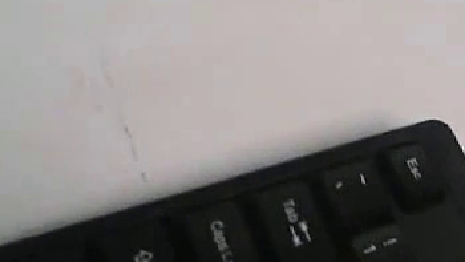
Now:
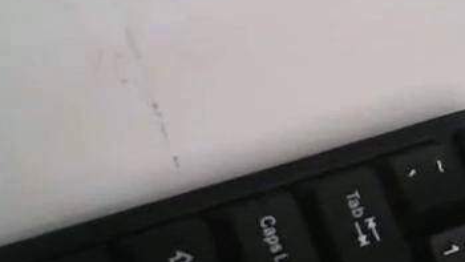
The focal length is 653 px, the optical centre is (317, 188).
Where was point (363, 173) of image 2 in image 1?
[298, 185]
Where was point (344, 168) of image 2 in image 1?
[283, 181]
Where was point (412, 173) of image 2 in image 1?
[339, 185]
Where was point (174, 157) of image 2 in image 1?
[142, 173]
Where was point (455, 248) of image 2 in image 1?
[372, 247]
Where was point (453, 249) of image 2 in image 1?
[371, 248]
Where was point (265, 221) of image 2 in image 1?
[214, 225]
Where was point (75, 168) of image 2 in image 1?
[56, 182]
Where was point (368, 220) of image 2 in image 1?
[301, 224]
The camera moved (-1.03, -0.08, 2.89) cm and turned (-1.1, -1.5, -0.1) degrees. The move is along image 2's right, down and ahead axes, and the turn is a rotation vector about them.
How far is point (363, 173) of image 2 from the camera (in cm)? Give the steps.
Same point in image 1: (298, 185)
Lens distortion: small
Without the rotation = (298, 185) rotated by (1.1, 1.5, 0.1) degrees = (315, 172)
Disparity in x = 315 - 363 = -48 px
Pixels from centre = 315 - 317 = -2 px
Depth = (focal length * move right - pixels from centre * move ahead) / disparity = (653 * (-1.03) - (-2) * 2.89) / (-48) = (-672.59 - (-5.78)) / (-48) = -666.81 / (-48) = 13.9 cm
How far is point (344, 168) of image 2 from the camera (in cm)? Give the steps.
Same point in image 1: (283, 181)
Lens distortion: small
Without the rotation = (283, 181) rotated by (1.1, 1.5, 0.1) degrees = (300, 168)
Disparity in x = 300 - 344 = -44 px
Pixels from centre = 300 - 317 = -17 px
Depth = (focal length * move right - pixels from centre * move ahead) / disparity = (653 * (-1.03) - (-17) * 2.89) / (-44) = (-672.59 - (-49.13)) / (-44) = -623.46 / (-44) = 14.2 cm
